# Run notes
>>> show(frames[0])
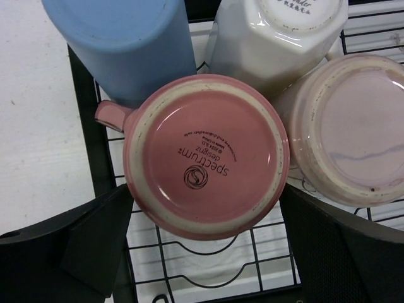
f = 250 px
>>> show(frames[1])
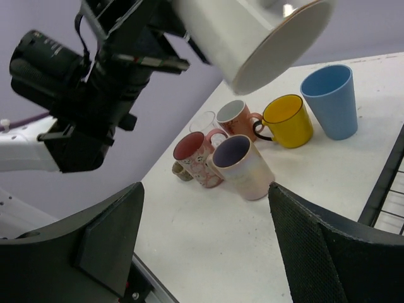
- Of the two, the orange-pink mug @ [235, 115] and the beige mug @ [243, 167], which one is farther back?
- The orange-pink mug.
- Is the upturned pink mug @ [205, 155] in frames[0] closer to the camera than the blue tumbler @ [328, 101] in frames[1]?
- Yes.
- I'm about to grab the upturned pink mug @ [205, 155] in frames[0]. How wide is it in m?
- 0.082m.
